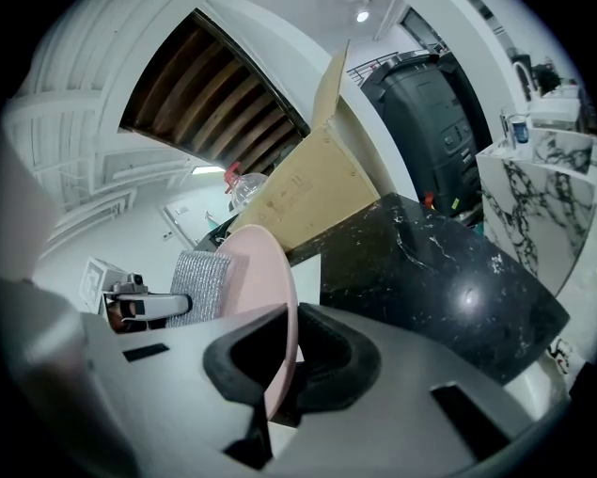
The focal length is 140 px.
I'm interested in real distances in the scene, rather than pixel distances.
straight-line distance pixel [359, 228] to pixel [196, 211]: 326.0 cm.
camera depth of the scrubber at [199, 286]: 16.4 cm.
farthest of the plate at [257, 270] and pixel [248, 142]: Pixel [248, 142].
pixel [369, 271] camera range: 23.7 cm.
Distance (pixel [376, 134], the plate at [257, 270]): 71.2 cm.
